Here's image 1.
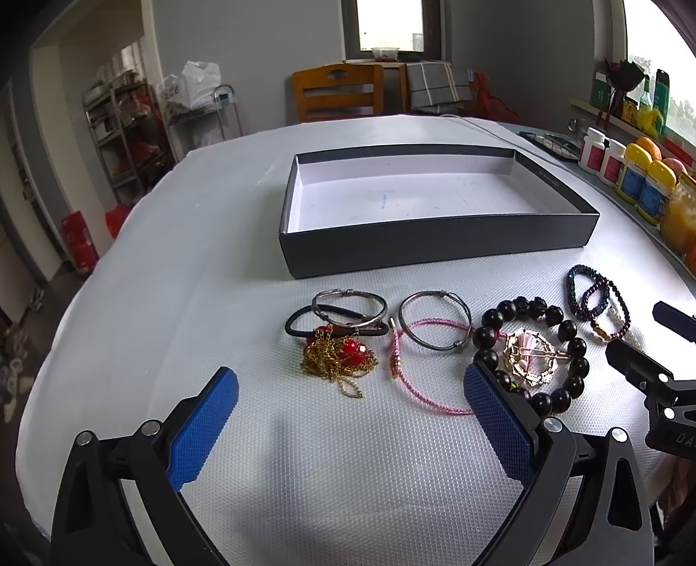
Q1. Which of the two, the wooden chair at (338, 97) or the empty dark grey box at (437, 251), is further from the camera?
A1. wooden chair

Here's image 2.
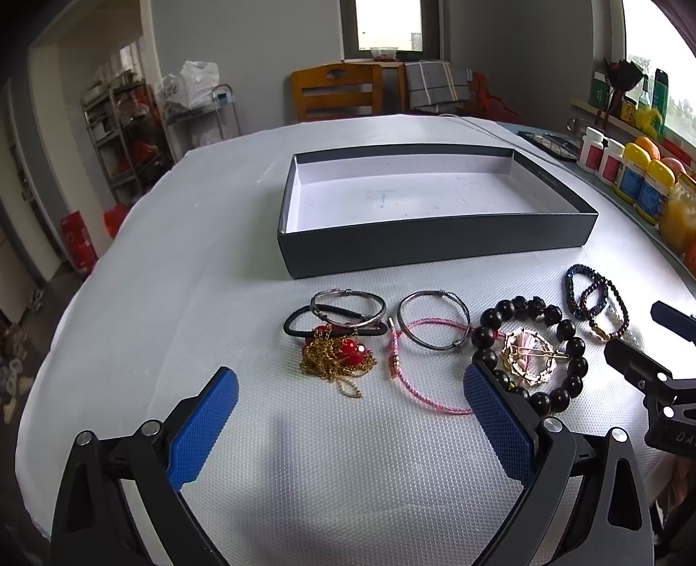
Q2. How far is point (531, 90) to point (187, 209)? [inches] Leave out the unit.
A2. 54.9

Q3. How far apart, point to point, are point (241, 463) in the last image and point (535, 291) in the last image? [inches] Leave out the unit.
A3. 8.8

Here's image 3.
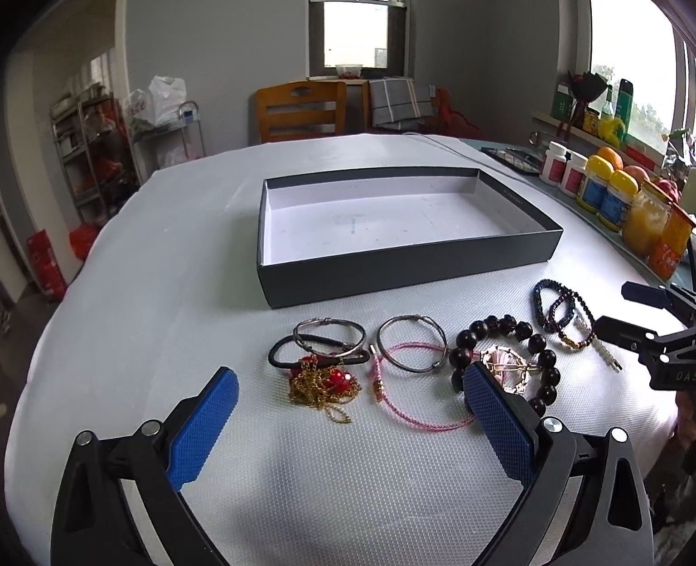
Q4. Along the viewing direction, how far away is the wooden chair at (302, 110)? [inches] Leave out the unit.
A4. 43.6

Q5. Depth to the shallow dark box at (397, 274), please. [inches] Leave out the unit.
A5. 8.1

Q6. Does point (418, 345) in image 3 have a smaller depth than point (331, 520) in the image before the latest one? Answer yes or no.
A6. No

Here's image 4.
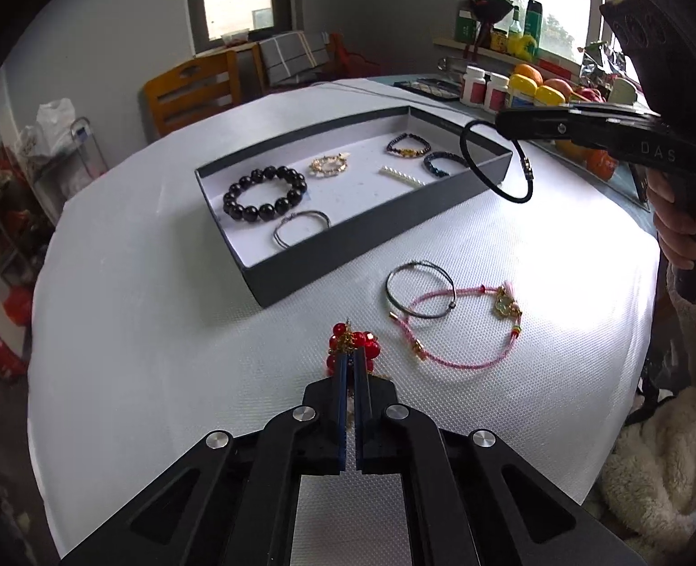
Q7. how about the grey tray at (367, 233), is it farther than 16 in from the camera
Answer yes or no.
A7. No

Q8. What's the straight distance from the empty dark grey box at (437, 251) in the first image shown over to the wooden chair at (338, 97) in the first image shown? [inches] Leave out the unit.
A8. 47.2

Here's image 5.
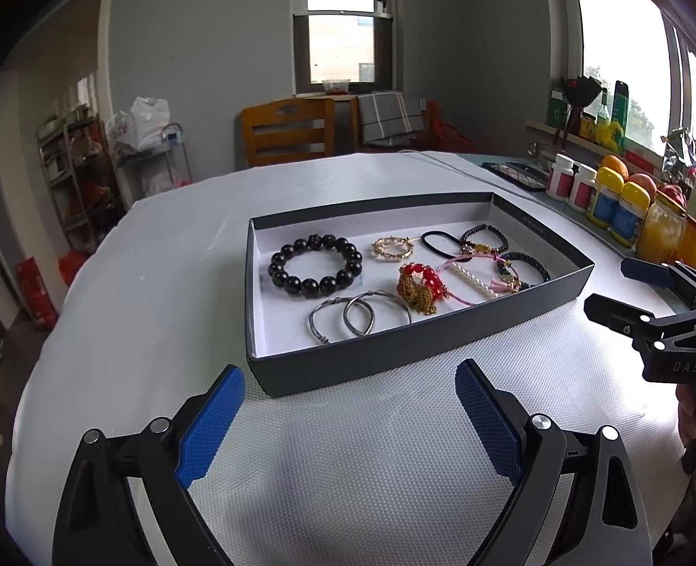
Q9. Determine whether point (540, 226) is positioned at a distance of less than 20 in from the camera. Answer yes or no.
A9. Yes

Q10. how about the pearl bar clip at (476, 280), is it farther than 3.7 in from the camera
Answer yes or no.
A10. Yes

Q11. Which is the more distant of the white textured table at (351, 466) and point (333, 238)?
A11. point (333, 238)

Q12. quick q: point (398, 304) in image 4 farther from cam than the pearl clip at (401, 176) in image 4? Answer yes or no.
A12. No

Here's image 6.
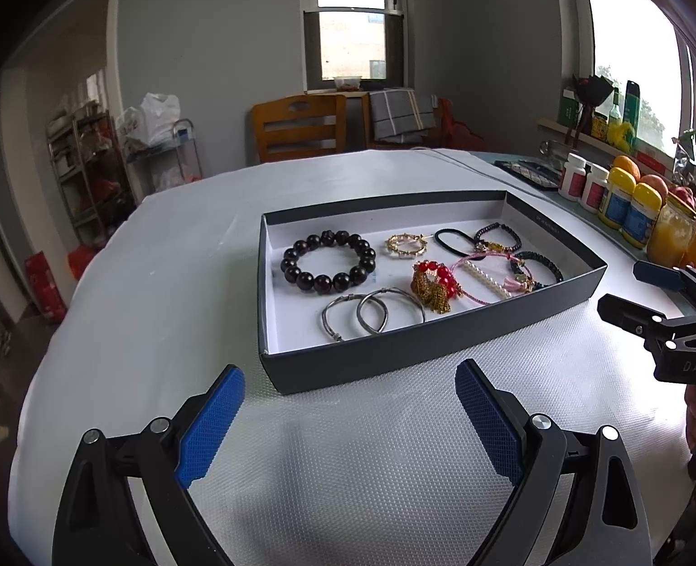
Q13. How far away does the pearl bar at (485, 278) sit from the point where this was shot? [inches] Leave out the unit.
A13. 8.7

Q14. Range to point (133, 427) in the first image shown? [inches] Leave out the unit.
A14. 4.8

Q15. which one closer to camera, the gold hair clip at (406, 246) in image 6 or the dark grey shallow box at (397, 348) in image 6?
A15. dark grey shallow box

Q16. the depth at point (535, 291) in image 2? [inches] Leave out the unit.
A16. 7.0

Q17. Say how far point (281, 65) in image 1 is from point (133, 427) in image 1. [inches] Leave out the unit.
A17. 55.0

